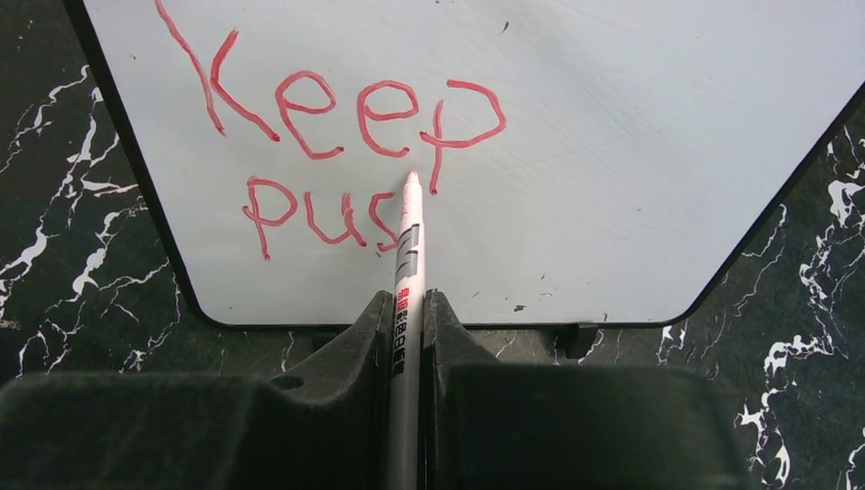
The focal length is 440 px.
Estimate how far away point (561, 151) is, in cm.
18.9
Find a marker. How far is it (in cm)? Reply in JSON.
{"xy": [409, 281], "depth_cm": 14.3}
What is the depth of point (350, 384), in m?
0.071
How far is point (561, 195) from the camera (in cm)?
20.5
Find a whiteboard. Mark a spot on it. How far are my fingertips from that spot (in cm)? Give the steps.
Where the fingertips would meet: pixel (409, 302), depth: about 14.9 cm
Whiteboard: pixel (608, 125), depth: about 18.1 cm
Forward = object depth - fingertip depth = 18.1 - 14.9 = 3.2 cm
Right of the fingertips: about 8.0 cm
Down from the fingertips: about -6.9 cm
Distance = sqrt(forward^2 + right^2 + down^2) = sqrt(3.2^2 + 8.0^2 + (-6.9)^2) = 11.0 cm
